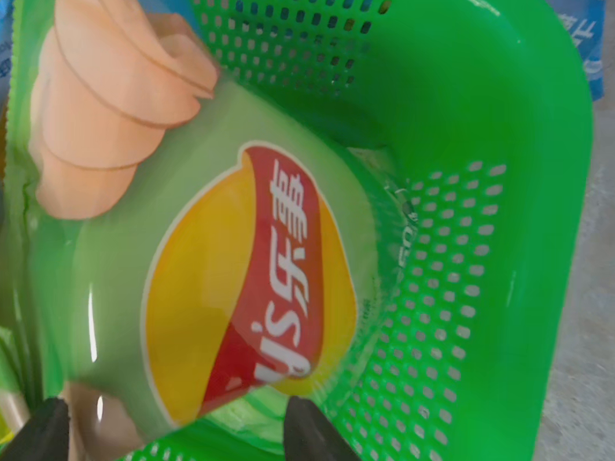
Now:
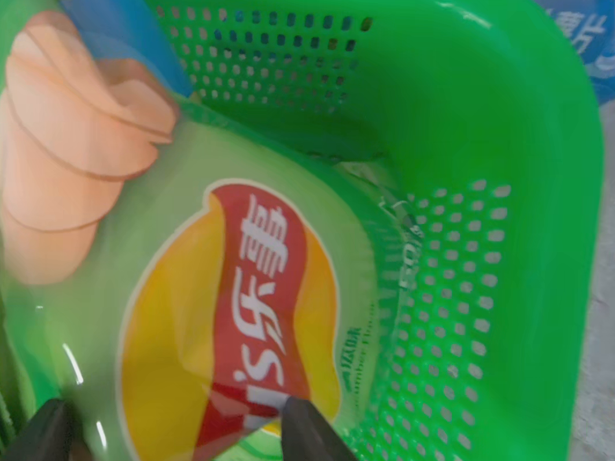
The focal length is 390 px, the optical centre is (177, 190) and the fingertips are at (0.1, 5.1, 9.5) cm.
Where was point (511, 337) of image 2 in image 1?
[496, 313]
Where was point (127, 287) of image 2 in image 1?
[160, 231]
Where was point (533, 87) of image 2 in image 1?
[535, 75]
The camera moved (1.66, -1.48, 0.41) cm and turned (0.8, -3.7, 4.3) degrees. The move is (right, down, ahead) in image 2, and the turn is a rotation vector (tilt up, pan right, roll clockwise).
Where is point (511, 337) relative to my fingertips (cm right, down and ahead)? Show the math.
Match in image 1: (496, 313)
Lens distortion: small
Corrected for the turn = (496, 313) rotated by (-0.8, 3.7, -4.3) degrees = (551, 300)
Disparity in x = 551 - 511 = 40 px
Pixels from centre = 551 - 177 = 374 px
Depth = (focal length * move right - pixels from centre * move ahead) / disparity = (390 * 1.66 - 374 * 0.41) / 40 = (647.4 - 153.34) / 40 = 494.06 / 40 = 12.4 cm
Right of the camera ~ 10.7 cm
Down from the camera ~ 4.3 cm
From the fingertips = (right, down, depth) - fingertips = (10.7, 4.3, 12.4) - (0.1, 5.1, 9.5) = (10.6, -0.8, 2.9) cm
If I closed now, would that point be between the fingertips? no
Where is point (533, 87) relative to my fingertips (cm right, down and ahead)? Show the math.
Match in image 1: (535, 75)
Lens distortion: small
Corrected for the turn = (535, 75) rotated by (-0.8, 3.7, -4.3) degrees = (572, 45)
Disparity in y = 45 - 87 = -42 px
Pixels from centre = 45 - 190 = -145 px
Depth = (focal length * move down - pixels from centre * move ahead) / disparity = (390 * (-1.48) - (-145) * 0.41) / (-42) = (-577.2 - (-59.45)) / (-42) = -517.75 / (-42) = 12.3 cm
Right of the camera ~ 11.3 cm
Down from the camera ~ -3.1 cm
From the fingertips = (right, down, depth) - fingertips = (11.3, -3.1, 12.3) - (0.1, 5.1, 9.5) = (11.2, -8.2, 2.8) cm
If I closed now, would that point be between the fingertips? no
